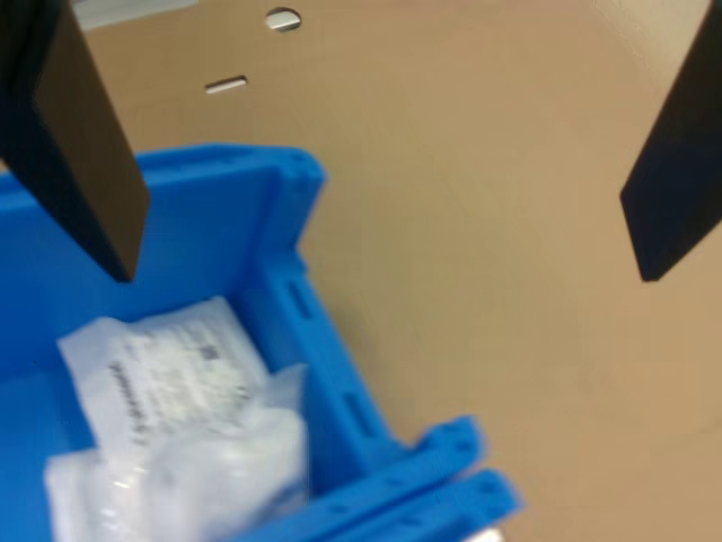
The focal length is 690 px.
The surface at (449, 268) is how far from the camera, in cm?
The depth is 39.6 centimetres.

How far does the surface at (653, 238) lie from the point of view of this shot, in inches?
Roughly 4.4 inches from the viewpoint.

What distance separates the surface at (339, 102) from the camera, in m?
Depth: 0.453 metres.

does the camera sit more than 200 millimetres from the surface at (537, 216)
Yes.

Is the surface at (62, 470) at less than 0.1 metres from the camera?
No.

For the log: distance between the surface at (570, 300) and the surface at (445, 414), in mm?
Estimated: 103 millimetres.

